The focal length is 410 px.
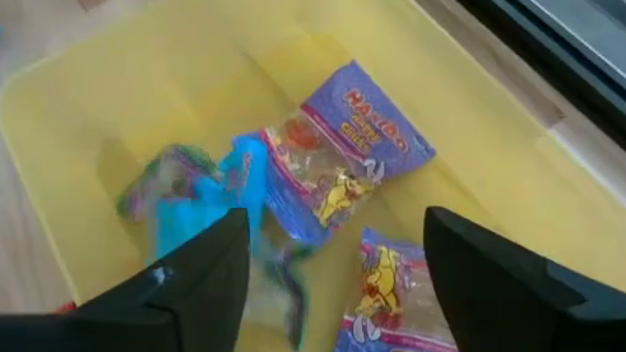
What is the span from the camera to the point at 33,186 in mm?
167

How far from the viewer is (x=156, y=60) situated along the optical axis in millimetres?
214

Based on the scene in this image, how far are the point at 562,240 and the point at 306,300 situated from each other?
0.415 feet

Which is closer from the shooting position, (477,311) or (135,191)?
(477,311)

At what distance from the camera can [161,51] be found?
211 millimetres

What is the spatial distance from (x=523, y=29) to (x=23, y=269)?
0.308m

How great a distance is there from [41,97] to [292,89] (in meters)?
0.130

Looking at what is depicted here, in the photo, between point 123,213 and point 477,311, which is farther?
point 123,213

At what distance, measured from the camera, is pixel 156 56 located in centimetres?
21.2

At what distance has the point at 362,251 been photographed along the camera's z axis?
0.666 feet

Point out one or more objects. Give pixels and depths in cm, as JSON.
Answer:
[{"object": "blurred blue packet", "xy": [196, 208], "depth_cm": 19.4}, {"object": "yellow plastic bin", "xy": [55, 124], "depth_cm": 19.8}]

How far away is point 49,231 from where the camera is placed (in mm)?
158

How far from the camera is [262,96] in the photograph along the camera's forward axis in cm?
24.9

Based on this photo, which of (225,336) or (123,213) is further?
(123,213)

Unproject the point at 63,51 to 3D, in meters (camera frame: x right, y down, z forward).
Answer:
(-0.111, -0.055, 0.181)

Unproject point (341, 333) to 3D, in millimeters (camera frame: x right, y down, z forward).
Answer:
(13, 72, 193)

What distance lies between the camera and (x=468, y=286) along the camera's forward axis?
0.287 ft

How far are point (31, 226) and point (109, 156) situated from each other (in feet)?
0.179
